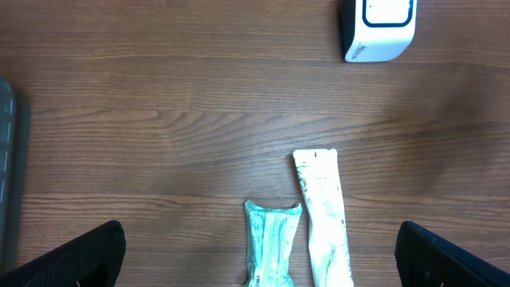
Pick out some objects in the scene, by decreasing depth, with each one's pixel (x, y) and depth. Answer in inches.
- white plastic packet: [317, 169], 13.8 in
- teal plastic packet: [271, 233], 13.3 in

